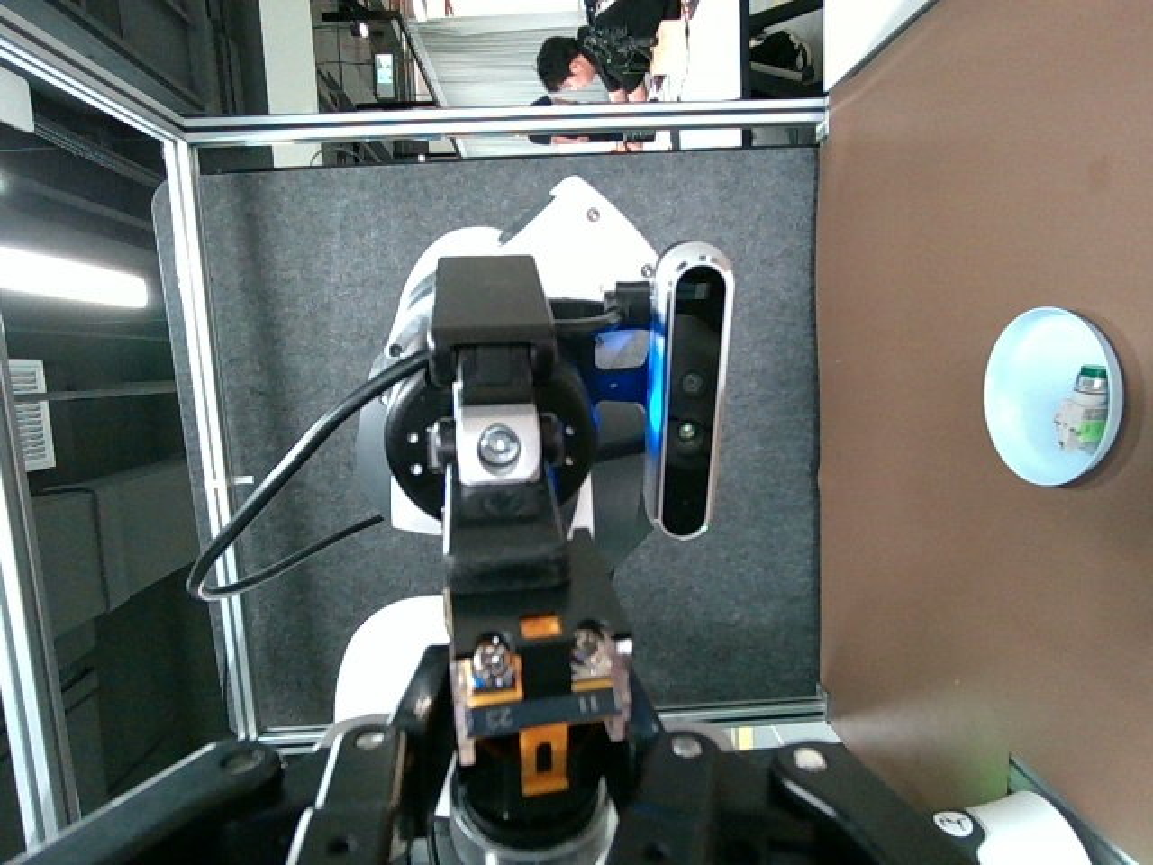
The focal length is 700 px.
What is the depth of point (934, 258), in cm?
94.1
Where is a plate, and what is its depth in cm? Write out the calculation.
Location: (1042, 350)
Edges: (1053, 309), (1053, 485)
Apparent span = 485 - 309 = 176 px
Actual span: about 18.0 cm
Depth = focal length * actual span / apparent span = 700 * 18.0 / 176 = 71.6 cm
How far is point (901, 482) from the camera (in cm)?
106.4
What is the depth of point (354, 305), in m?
1.35
